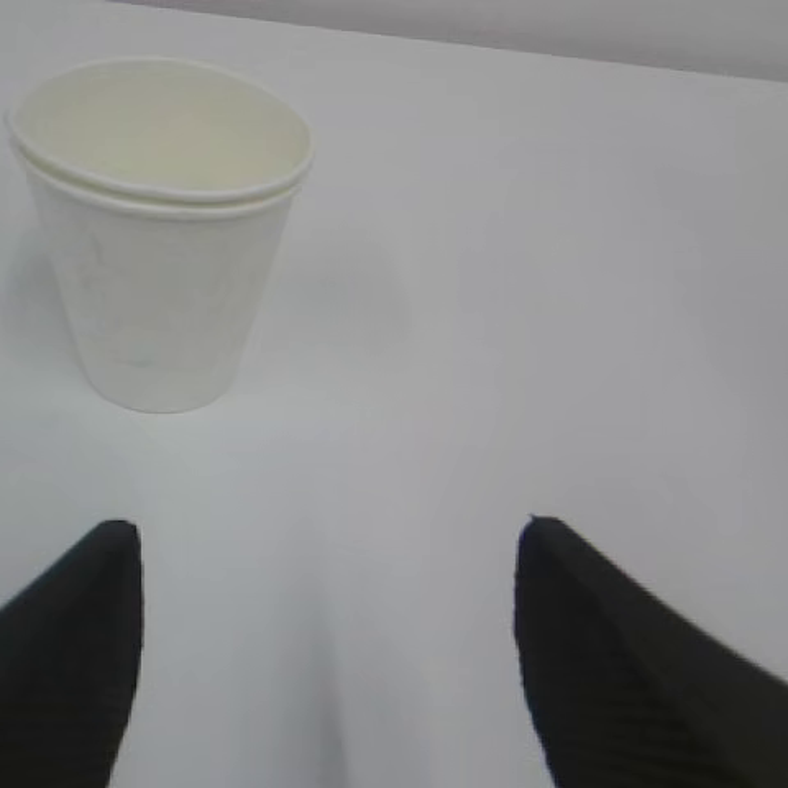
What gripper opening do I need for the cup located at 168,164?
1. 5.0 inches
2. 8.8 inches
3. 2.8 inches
3
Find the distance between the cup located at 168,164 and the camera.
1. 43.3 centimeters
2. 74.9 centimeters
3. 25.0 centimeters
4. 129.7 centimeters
3
